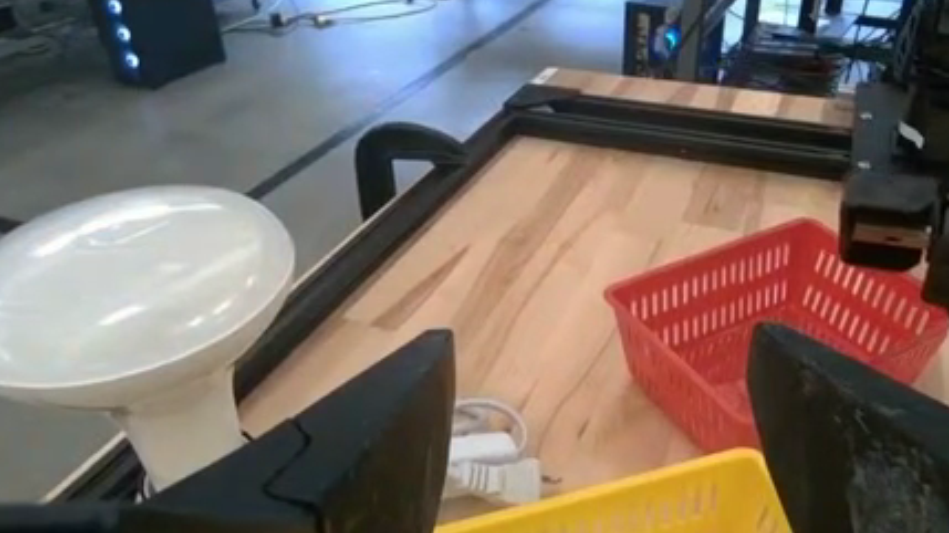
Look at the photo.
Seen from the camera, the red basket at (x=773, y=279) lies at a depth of 43.6 cm.
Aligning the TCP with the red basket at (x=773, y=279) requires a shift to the right.
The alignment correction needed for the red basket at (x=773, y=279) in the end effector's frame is 12.8 cm right and 11.9 cm down.
